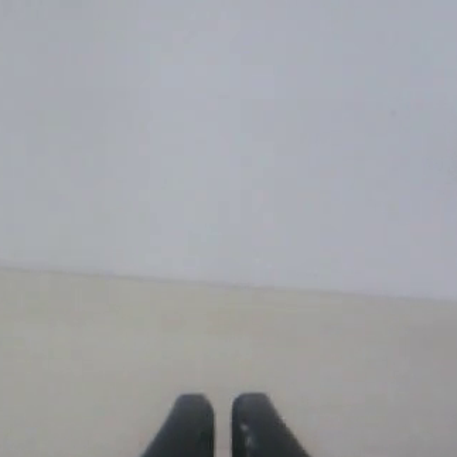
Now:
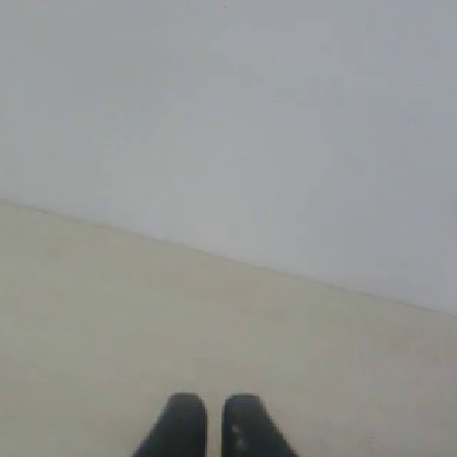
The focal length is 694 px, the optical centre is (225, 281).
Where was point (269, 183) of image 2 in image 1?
[264, 206]
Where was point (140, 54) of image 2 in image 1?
[116, 104]
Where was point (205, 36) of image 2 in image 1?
[175, 75]
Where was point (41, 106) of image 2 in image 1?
[29, 172]
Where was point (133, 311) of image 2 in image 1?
[151, 359]
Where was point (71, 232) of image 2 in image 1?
[79, 288]
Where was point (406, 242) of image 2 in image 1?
[412, 241]
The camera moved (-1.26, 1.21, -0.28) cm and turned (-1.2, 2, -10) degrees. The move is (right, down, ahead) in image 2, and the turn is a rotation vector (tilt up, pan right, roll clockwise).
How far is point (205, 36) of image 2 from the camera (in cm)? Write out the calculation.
Match in image 1: (175, 75)
Lens distortion: small
Corrected for the turn = (175, 75) rotated by (1.2, -2, 10) degrees = (188, 51)
Shift in x = 188 − 205 = -17 px
Pixels from centre = 188 − 225 = -37 px
Depth = (focal length × move right − pixels from centre × move ahead) / shift = (694 × (-1.26) − (-37) × (-0.28)) / (-17) = (-874.44 − 10.36) / (-17) = -884.8 / (-17) = 52.0 cm
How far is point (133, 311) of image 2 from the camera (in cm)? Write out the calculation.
Match in image 1: (151, 359)
Lens distortion: small
Corrected for the turn = (151, 359) rotated by (1.2, -2, 10) degrees = (115, 329)
Shift in x = 115 − 133 = -18 px
Pixels from centre = 115 − 225 = -110 px
Depth = (focal length × move right − pixels from centre × move ahead) / shift = (694 × (-1.26) − (-110) × (-0.28)) / (-18) = (-874.44 − 30.8) / (-18) = -905.24 / (-18) = 50.3 cm
